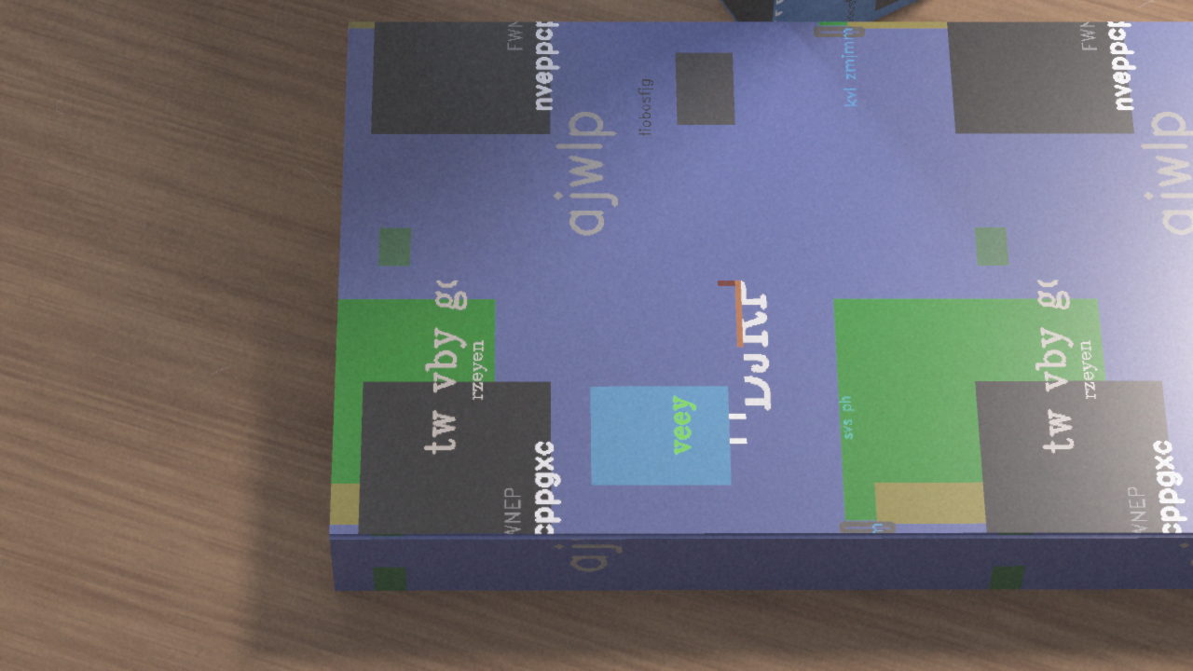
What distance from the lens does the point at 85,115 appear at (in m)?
1.008

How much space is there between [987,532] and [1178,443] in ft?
0.187

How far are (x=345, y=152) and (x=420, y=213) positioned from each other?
0.029 meters

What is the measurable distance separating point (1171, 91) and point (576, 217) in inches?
6.59

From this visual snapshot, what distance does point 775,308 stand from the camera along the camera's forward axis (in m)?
0.942

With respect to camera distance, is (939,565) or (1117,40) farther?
(1117,40)

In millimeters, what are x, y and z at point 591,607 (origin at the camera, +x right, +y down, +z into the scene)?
(-1, 70, 924)

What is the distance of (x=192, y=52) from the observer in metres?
1.020

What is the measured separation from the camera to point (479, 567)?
3.005 feet

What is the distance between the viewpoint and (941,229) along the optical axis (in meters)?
0.956

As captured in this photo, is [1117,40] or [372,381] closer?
[372,381]

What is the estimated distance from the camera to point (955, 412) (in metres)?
0.925

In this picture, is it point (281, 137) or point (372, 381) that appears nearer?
point (372, 381)

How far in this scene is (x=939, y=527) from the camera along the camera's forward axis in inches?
35.68

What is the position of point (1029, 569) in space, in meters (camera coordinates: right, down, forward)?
(0.110, 0.060, 0.919)

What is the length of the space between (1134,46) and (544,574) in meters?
0.225

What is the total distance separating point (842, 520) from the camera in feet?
2.975

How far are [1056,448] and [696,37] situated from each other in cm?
15.9

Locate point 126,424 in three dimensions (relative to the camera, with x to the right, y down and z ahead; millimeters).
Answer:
(-124, 23, 952)

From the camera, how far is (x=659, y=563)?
0.915 m

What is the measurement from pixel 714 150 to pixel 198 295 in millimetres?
144
